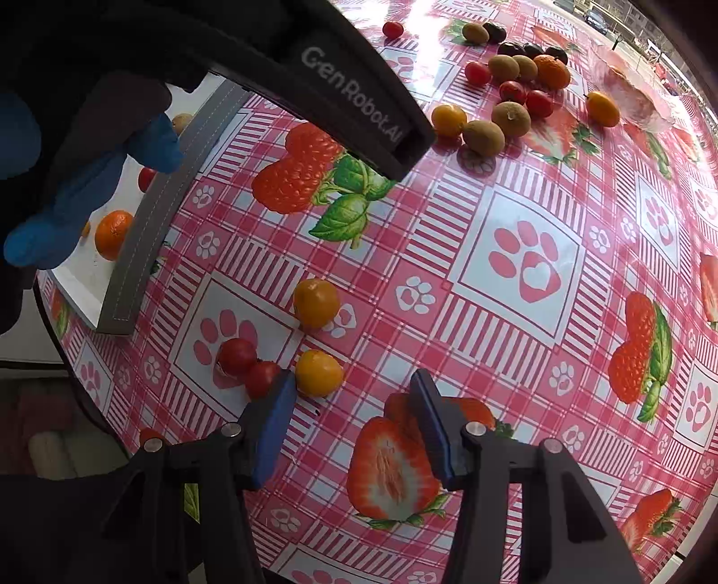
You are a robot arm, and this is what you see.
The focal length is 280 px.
As the crow flies, the grey-walled tray near (134,251) to the point at (368,222) is 6 inches.
The estimated depth of the cherry tomato near (146,178) from the camera is 6 inches.
Looking through the camera, the grey-walled tray near (134,251) is about 5 inches away.
From where the picture was taken, the point at (463,304) is about 5 inches away.
The point at (199,234) sits 6 inches from the camera.
In camera coordinates, the point at (363,267) has a depth of 5 inches.
The estimated depth of the point at (446,210) from the camera is 5 inches.
